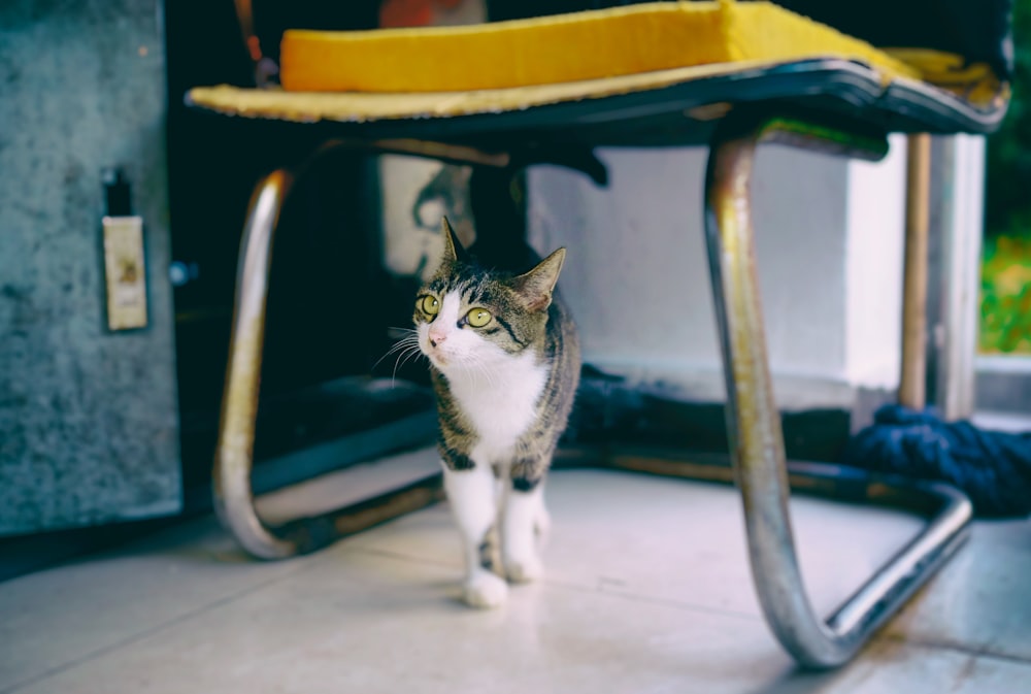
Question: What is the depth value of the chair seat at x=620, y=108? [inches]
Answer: That's 36.9 inches.

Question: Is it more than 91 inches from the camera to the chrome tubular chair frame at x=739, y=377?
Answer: No.

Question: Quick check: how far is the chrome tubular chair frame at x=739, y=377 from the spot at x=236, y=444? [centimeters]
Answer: Approximately 44.3 centimeters.

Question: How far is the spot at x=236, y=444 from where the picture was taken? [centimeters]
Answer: About 117.8 centimeters from the camera.

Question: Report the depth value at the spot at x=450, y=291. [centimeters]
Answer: Maybe 76.3 centimeters.

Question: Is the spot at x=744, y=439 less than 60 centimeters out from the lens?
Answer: No.

